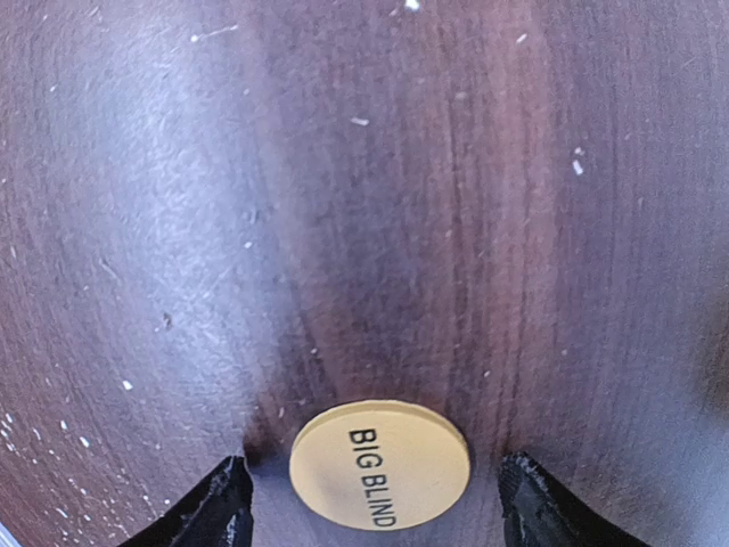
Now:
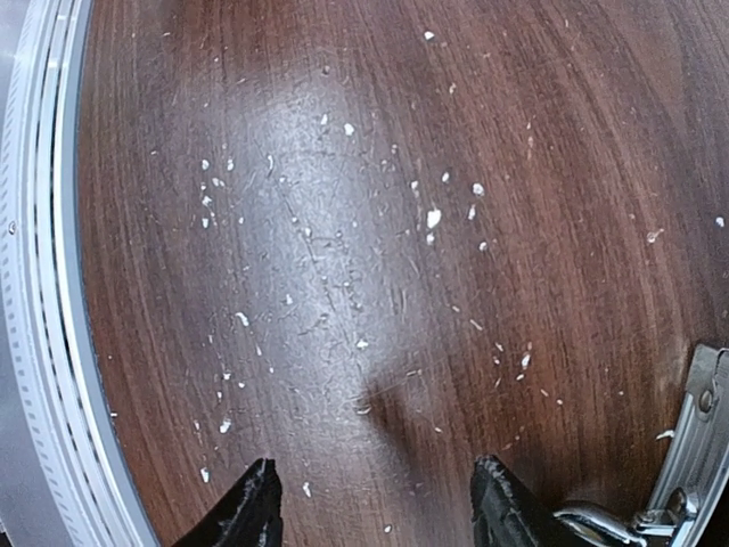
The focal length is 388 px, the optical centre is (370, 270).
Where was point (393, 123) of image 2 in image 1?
[117, 453]
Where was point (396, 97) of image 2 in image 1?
[113, 434]
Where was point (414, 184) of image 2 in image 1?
[145, 497]
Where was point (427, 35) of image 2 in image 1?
[126, 385]
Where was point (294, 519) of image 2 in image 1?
out of view
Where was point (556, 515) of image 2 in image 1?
on the gripper
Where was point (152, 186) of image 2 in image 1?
out of view
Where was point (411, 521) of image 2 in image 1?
out of view
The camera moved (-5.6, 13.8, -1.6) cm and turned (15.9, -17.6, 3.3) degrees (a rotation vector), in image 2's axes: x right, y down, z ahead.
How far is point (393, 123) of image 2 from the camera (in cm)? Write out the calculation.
Match in image 1: (117, 453)
Lens distortion: too large to triangulate
Depth by eye ~ 11.5 cm
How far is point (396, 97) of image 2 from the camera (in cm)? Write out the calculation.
Match in image 1: (113, 434)
Lens distortion: too large to triangulate
Depth by eye ~ 11.4 cm
